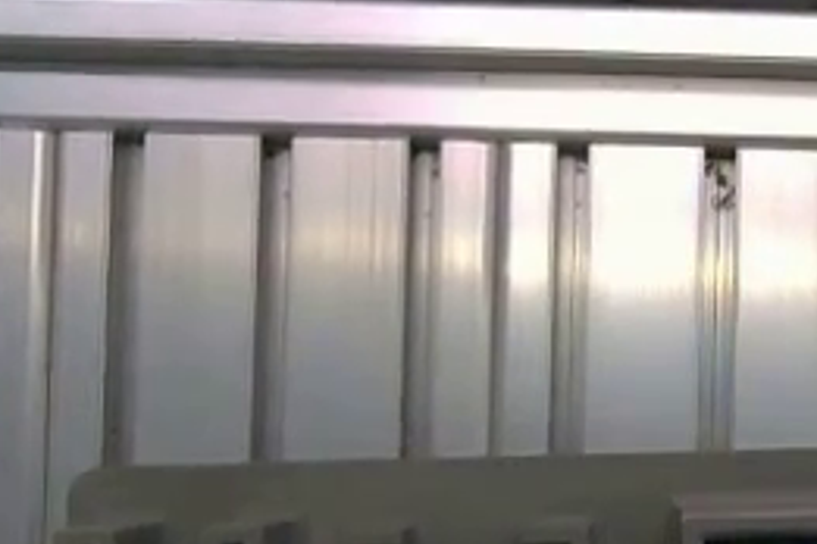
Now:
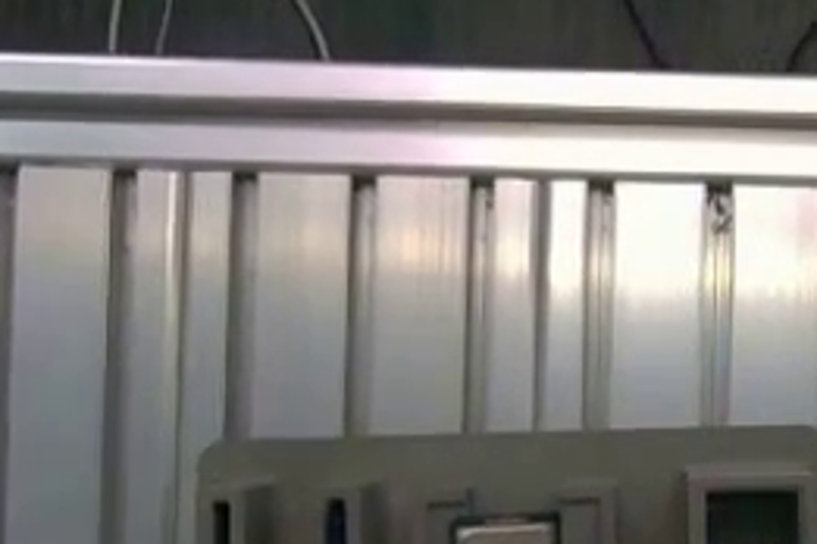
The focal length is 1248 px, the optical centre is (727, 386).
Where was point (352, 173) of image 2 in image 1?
[262, 134]
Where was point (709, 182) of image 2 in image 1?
[708, 146]
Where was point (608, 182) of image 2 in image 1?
[583, 145]
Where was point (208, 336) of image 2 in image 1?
[82, 337]
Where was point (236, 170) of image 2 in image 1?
[117, 130]
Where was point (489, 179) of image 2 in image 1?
[434, 142]
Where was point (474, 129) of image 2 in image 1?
[416, 80]
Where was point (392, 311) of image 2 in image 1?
[312, 308]
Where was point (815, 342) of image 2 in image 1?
out of view
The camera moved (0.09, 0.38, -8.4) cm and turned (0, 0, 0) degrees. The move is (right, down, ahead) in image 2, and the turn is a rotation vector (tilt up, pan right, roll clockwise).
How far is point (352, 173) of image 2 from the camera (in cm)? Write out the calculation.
In image 1: (262, 134)
Lens distortion: small
With the camera's turn undone = (262, 134) rotated by (0, 0, 0) degrees = (262, 134)
Parallax in x = 262 - 352 = -90 px
Pixels from centre = 262 - 727 = -465 px
Depth = (focal length * move right - pixels from centre * move ahead) / parallax = (1248 * 0.09 - (-465) * (-8.4)) / (-90) = (112.32 - 3906) / (-90) = -3793.68 / (-90) = 42.2 cm
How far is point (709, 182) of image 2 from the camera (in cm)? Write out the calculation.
In image 1: (708, 146)
Lens distortion: small
With the camera's turn undone = (708, 146) rotated by (0, 0, 0) degrees = (708, 146)
Parallax in y = 146 - 182 = -36 px
Pixels from centre = 146 - 386 = -240 px
Depth = (focal length * move down - pixels from centre * move ahead) / parallax = (1248 * 0.38 - (-240) * (-8.4)) / (-36) = (474.24 - 2016) / (-36) = -1541.76 / (-36) = 42.8 cm
